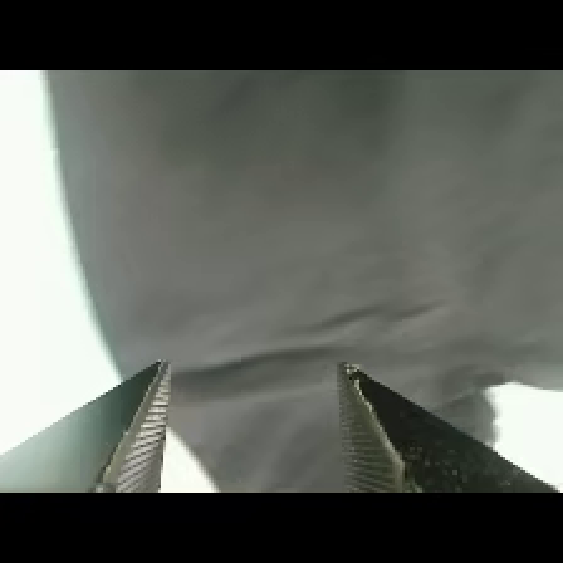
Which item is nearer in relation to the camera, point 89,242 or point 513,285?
point 89,242

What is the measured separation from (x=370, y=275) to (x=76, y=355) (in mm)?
131

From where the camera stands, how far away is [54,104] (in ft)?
0.58

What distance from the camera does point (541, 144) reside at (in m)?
0.27

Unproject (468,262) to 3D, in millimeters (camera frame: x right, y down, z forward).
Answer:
(101, -14, 294)

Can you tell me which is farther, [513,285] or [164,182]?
[513,285]

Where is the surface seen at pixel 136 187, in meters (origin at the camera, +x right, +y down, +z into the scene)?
(-0.042, -0.035, 0.204)

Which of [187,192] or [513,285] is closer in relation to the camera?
[187,192]

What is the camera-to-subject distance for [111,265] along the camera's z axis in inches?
8.58

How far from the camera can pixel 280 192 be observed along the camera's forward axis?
0.23 m

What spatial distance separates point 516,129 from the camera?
10.18 inches

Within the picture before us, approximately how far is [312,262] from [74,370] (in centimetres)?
10.6

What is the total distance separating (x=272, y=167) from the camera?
0.22 m

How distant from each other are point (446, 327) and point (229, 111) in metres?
0.18

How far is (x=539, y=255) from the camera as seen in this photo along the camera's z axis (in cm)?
31.1

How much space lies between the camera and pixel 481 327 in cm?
33.0

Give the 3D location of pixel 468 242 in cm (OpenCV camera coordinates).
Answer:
(9.8, -2.3, 28.6)

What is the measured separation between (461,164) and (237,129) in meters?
0.11

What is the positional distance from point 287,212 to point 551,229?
152 mm

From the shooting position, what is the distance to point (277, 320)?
268 mm

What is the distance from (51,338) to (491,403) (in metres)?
0.28
